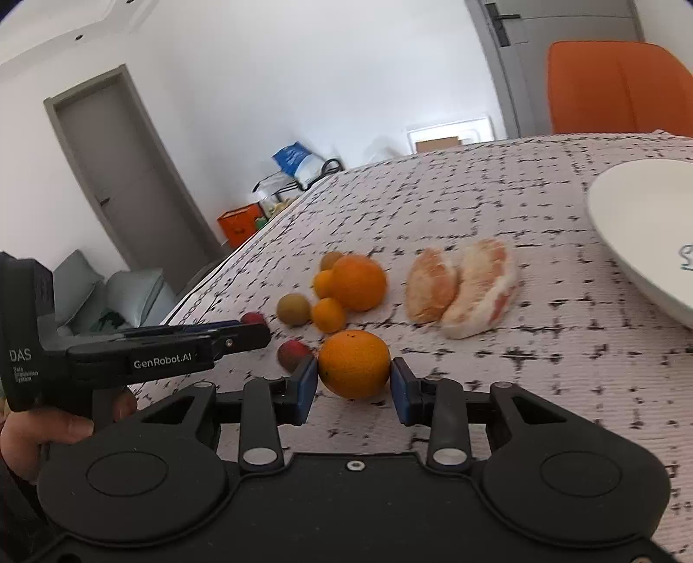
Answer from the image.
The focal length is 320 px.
pixel 427,169 / the orange at 354,364 distance (mm) ... 366
sensor-to-orange at 354,364 distance (mm) ... 129
pixel 500,40 depth from viewpoint (mm) ... 1080
pixel 427,169 distance from lens (mm) ... 424
nearer of pixel 195,230 and pixel 603,351 ... pixel 603,351
point-to-point distance pixel 500,40–pixel 322,435 (mm) ... 1687
pixel 315,171 camera range (mm) ... 1852
